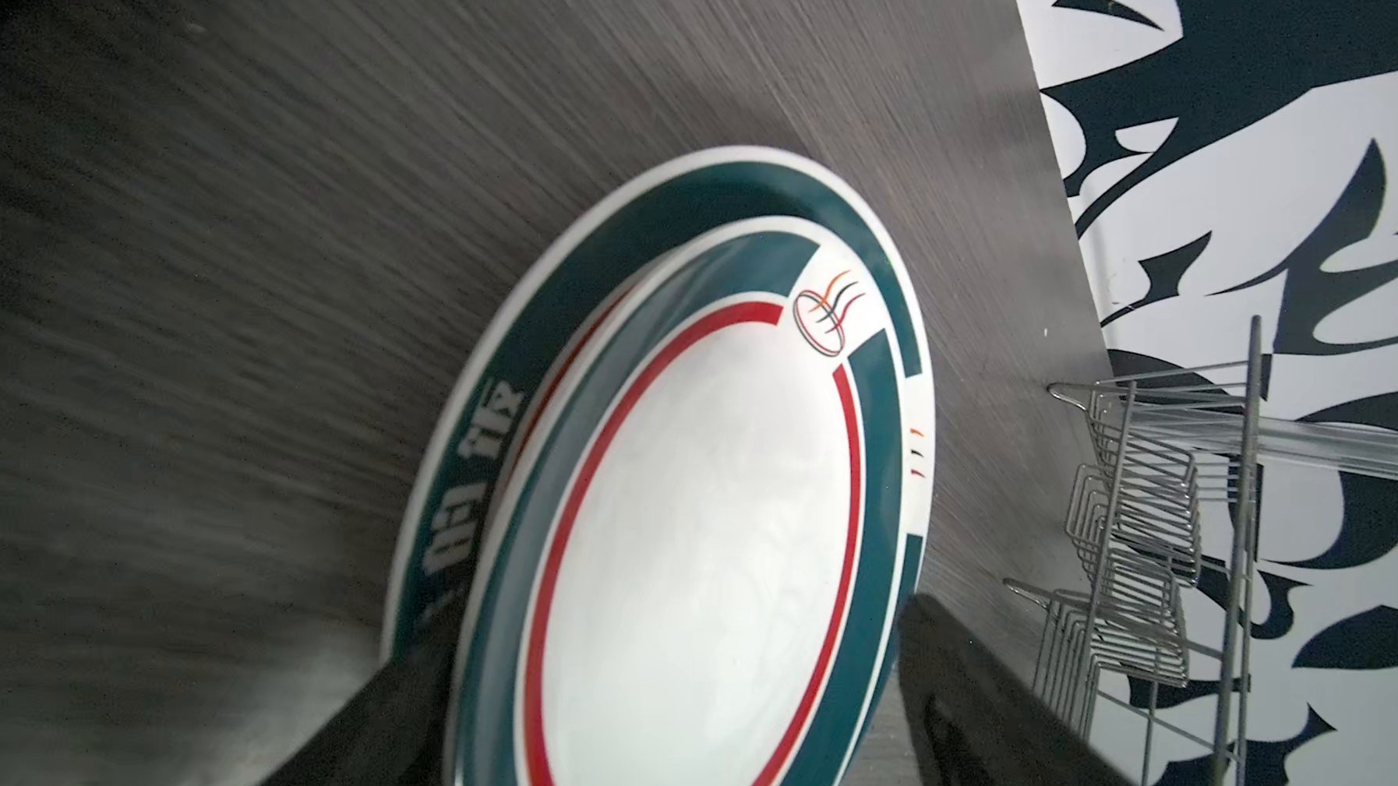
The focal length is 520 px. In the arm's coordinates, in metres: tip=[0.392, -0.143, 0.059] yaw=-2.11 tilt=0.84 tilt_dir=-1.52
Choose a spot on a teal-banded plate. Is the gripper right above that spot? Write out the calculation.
Teal-banded plate: at (676, 484)
Where the gripper would land: (585, 569)
Offset right in the picture ≈ 0.026 m
Offset up in the picture ≈ 0.012 m
Picture right, in the arm's axes = (cos(yaw), sin(yaw)) = (cos(-2.11), sin(-2.11)) = (-0.513, -0.858)
Picture up, in the arm's axes = (-sin(yaw), cos(yaw)) = (0.858, -0.513)
Move = offset right × picture right + offset up × picture up = 0.026 × (-0.513, -0.858) + 0.012 × (0.858, -0.513) = (-0.003, -0.028) m
Target = tip + move = (0.392, -0.143) + (-0.003, -0.028) = (0.389, -0.171) m
Length of the move = √((-0.003)² + (-0.028)²) = 0.028 m
Lined up (within 0.02 m)? 0.028 ≥ 0.02, so no
